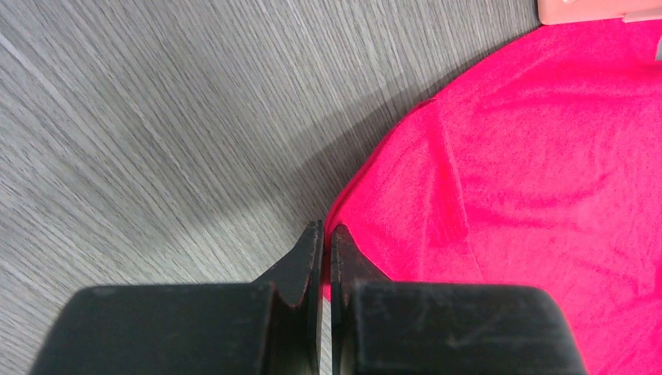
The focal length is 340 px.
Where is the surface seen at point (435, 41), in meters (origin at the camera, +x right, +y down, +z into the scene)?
(0.056, -0.079, 0.179)

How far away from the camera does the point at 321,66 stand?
0.515ft

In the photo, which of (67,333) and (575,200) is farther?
(575,200)

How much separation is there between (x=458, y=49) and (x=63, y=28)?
0.179 metres

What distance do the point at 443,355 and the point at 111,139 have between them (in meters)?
0.142

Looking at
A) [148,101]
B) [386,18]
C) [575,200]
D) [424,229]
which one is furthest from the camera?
[575,200]

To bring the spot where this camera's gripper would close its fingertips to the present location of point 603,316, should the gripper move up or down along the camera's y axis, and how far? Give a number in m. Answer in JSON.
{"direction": "down", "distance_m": 0.110}

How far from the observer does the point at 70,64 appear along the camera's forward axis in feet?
0.389

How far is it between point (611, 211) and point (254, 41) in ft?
1.073

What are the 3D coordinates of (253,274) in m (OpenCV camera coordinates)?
(-0.039, 0.043, 0.171)

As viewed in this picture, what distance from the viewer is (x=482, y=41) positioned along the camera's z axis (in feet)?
0.628

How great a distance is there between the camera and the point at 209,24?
133 mm

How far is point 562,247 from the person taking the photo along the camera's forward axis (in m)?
0.273

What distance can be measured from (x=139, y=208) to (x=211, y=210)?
2.9 centimetres

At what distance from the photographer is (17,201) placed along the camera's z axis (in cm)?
12.3

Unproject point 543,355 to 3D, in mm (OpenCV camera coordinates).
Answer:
(19, 15, 30)

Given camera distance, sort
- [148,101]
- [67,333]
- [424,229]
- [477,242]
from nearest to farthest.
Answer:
[67,333] < [148,101] < [424,229] < [477,242]

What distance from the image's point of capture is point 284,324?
0.150ft

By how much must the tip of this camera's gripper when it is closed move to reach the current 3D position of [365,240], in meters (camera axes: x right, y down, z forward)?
(0.022, 0.010, 0.035)

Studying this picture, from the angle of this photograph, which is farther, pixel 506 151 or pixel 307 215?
pixel 506 151

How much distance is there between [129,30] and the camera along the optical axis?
12.3 centimetres

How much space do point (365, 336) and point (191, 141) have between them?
132mm

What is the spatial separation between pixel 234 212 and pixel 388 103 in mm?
95

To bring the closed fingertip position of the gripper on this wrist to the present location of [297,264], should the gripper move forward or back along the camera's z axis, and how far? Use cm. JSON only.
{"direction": "back", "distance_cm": 5.5}

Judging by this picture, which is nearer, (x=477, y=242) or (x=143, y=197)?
(x=143, y=197)

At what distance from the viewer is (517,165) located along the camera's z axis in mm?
224

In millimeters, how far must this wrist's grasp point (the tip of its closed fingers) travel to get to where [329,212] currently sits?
28
